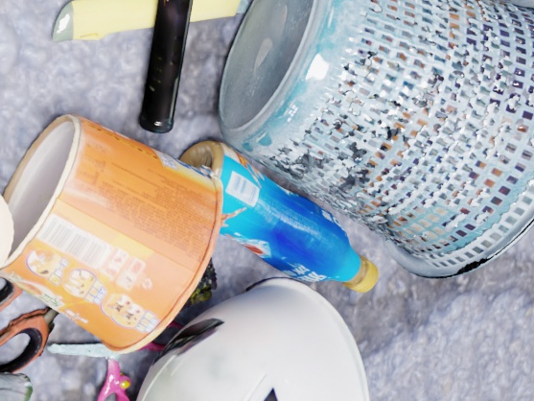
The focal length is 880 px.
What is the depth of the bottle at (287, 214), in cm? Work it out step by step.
Edges: (179, 158), (373, 286)
Actual span ≈ 19.4 cm
Span in the image = √((373 − 179)² + (286 − 158)²) = 232 px
Depth = focal length × actual span ÷ span in the image = 880 × 19.4 ÷ 232 = 73.6 cm
